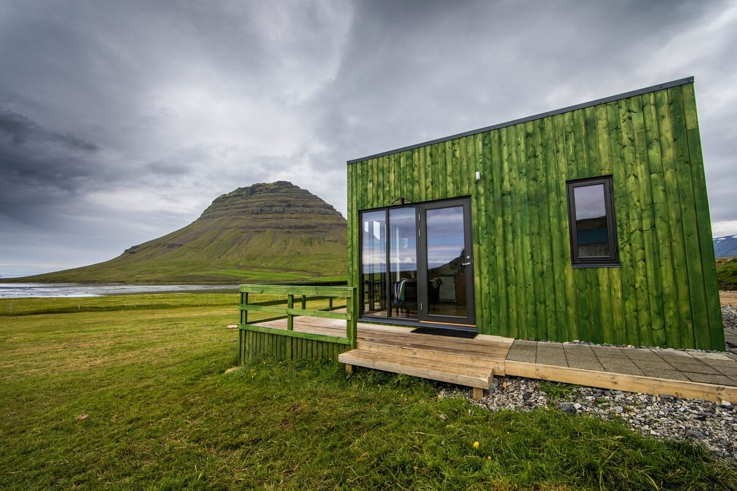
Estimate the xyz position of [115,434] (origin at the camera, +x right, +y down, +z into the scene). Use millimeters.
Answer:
(-2460, 1834, 2766)

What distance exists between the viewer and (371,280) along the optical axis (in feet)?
19.4

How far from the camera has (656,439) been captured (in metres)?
1.90

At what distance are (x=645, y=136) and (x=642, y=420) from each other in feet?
12.2

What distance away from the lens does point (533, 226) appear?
175 inches

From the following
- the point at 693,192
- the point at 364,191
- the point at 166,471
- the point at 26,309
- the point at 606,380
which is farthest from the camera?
the point at 26,309

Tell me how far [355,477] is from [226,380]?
9.51ft

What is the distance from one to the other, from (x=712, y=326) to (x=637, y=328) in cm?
68

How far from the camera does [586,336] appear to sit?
3.97m

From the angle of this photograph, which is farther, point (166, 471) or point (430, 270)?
point (430, 270)

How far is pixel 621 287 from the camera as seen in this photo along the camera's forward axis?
386 cm

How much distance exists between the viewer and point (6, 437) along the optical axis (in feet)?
9.27

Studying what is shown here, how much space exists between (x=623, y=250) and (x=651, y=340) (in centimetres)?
120

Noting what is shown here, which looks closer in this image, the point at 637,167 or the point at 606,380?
the point at 606,380

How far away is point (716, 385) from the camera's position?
7.57 feet

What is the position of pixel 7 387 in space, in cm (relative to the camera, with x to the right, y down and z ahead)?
(-549, 216, 432)

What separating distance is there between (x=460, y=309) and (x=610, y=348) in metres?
2.00

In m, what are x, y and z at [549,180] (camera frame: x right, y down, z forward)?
(2.80, -1.01, 4.40)

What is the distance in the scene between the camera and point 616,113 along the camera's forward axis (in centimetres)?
406

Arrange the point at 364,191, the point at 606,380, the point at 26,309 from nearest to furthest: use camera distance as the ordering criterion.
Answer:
the point at 606,380 < the point at 364,191 < the point at 26,309

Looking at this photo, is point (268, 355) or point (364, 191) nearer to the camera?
point (268, 355)

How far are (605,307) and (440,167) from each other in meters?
3.28

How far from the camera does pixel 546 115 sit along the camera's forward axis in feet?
14.7
